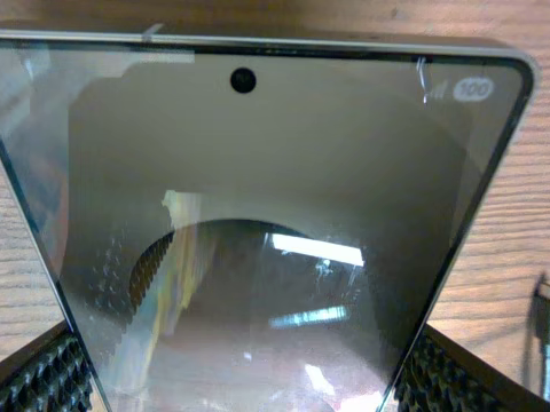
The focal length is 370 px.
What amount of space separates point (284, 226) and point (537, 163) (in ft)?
0.466

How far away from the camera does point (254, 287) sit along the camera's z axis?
0.272 feet

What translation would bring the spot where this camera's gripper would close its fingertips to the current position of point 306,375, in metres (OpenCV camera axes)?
(0.015, 0.010, 0.001)

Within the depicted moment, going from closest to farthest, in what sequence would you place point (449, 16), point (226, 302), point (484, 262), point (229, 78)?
point (229, 78), point (226, 302), point (449, 16), point (484, 262)

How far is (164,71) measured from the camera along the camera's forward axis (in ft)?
0.195

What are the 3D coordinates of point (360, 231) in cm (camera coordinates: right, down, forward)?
(1.7, 0.5, 7.6)

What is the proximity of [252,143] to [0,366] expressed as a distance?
61mm

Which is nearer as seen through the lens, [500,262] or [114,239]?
[114,239]

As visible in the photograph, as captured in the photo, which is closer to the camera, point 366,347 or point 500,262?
point 366,347

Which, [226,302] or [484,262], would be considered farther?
[484,262]

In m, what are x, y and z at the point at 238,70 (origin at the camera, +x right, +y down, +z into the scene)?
(-0.006, -0.022, 0.060)

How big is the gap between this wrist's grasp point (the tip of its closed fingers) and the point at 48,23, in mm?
106

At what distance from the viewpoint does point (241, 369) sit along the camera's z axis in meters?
0.095

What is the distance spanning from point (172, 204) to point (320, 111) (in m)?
0.033

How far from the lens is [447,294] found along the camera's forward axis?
7.09 inches

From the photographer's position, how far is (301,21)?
121 millimetres

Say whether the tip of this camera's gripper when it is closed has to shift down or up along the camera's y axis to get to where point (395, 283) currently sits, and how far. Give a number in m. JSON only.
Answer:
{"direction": "up", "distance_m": 0.017}

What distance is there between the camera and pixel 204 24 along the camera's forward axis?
4.51 inches

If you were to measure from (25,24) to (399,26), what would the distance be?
0.118 metres

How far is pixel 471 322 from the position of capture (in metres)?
0.191

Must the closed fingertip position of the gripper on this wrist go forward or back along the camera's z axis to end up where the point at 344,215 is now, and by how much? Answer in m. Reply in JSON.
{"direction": "back", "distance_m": 0.021}

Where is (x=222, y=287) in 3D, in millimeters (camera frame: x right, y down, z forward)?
(-12, 18, 83)

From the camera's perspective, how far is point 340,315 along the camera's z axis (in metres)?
0.086

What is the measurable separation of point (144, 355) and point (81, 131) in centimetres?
5.8

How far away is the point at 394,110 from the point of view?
0.064 m

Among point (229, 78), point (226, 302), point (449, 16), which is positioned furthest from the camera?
point (449, 16)

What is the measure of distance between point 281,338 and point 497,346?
167 mm
